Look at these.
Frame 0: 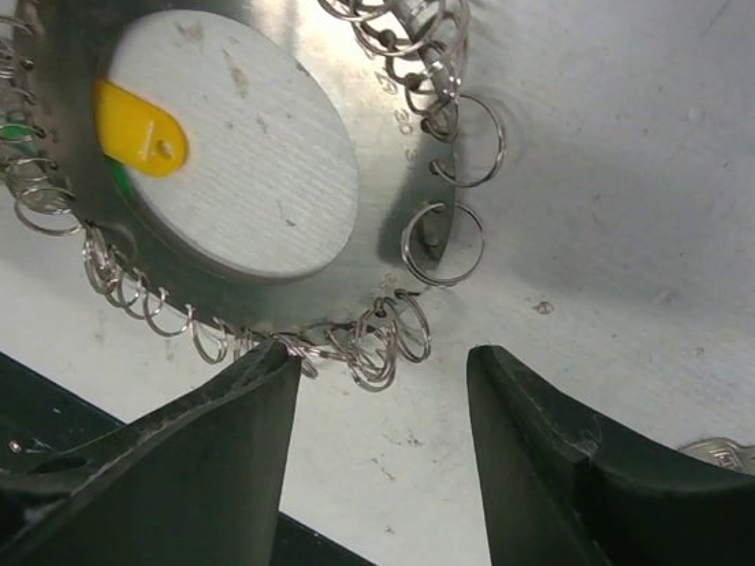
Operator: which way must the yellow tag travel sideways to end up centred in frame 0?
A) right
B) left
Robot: A) right
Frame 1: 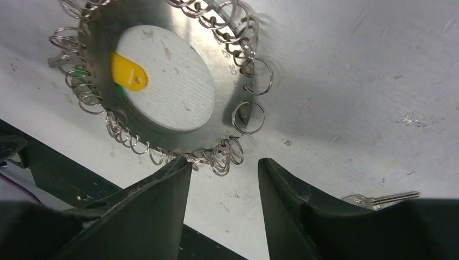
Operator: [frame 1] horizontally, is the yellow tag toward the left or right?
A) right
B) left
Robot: B) left
